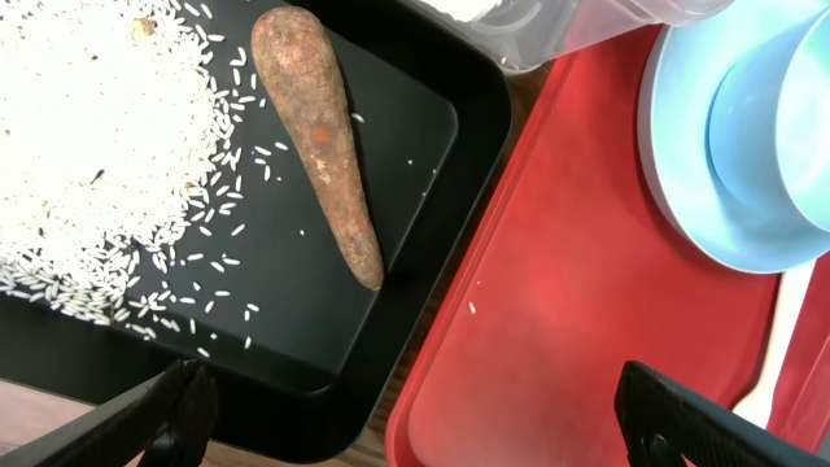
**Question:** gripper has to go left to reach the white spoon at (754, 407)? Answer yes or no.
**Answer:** No.

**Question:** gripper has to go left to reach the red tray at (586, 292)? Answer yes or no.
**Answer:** No.

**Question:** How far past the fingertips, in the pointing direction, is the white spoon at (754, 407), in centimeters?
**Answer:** 12.7 cm.

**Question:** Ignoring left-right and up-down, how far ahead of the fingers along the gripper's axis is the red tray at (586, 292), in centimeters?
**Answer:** 13.3 cm.

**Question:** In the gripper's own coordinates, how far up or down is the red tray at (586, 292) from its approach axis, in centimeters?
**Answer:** 6.5 cm down.

